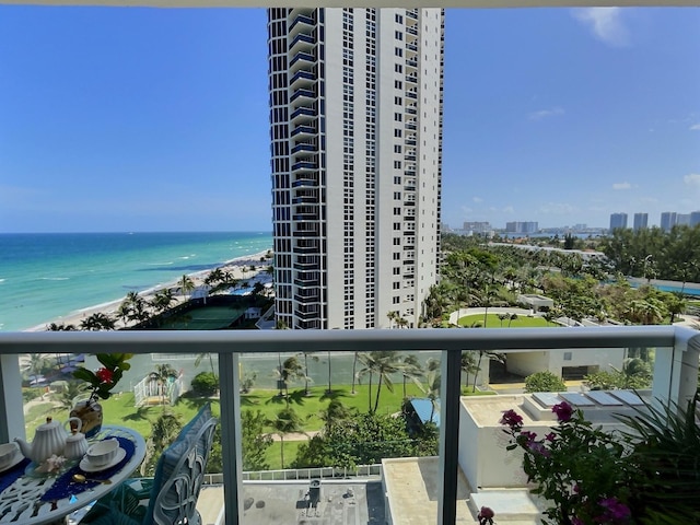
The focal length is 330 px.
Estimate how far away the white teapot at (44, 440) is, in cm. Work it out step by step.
Opposite edges: (22, 454), (64, 427)
Real size ≈ 17.5 cm
Size in the image = √((64 - 22)² + (454 - 427)²) = 50 px
Depth = focal length × real size / size in the image = 330 × 17.5 / 50 = 115.5 cm
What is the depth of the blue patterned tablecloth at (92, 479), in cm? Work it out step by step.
Opposite edges: (49, 502), (125, 437)
Real size ≈ 31.9 cm
Size in the image = √((125 - 49)² + (502 - 437)²) = 100 px
Depth = focal length × real size / size in the image = 330 × 31.9 / 100 = 105.3 cm
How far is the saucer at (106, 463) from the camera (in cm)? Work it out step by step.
Opposite edges: (79, 463), (125, 457)
Real size ≈ 15.6 cm
Size in the image = √((125 - 79)² + (463 - 457)²) = 46 px
Depth = focal length × real size / size in the image = 330 × 15.6 / 46 = 111.9 cm
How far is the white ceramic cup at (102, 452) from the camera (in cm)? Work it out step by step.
Opposite edges: (85, 452), (118, 452)
Real size ≈ 11.4 cm
Size in the image = 118 - 85 = 33 px
Depth = focal length × real size / size in the image = 330 × 11.4 / 33 = 114.0 cm
